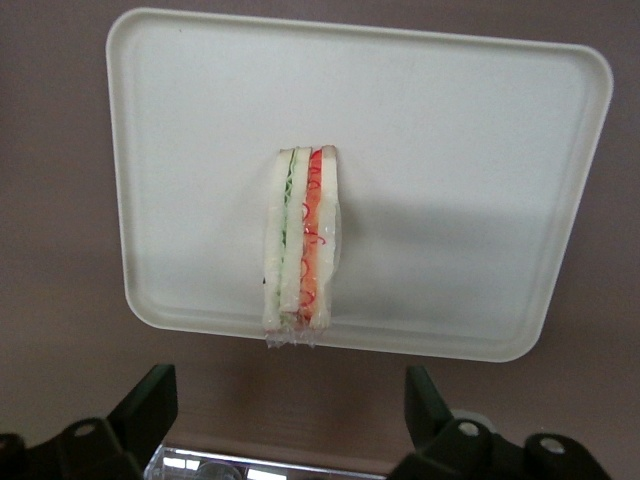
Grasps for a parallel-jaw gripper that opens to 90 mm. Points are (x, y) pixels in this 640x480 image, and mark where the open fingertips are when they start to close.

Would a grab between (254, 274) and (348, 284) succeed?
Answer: Yes

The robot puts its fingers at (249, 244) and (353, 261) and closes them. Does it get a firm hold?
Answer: Yes

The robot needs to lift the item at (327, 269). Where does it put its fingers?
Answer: [[255, 245], [349, 252]]

